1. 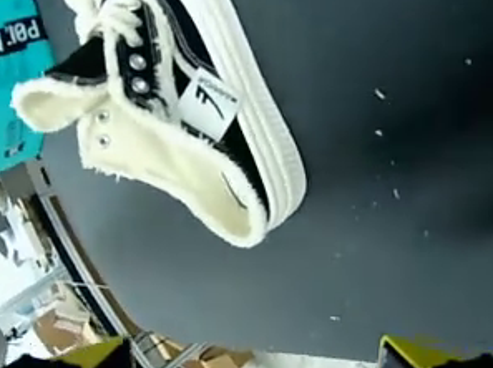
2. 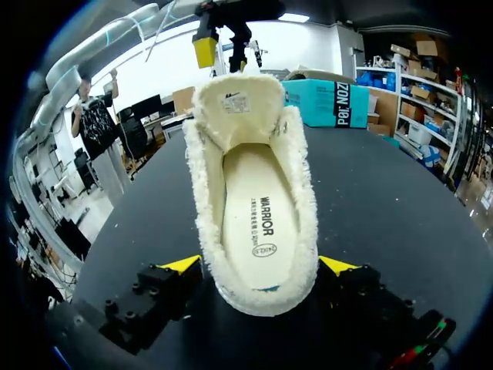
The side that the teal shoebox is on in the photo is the right.
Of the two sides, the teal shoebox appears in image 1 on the left.
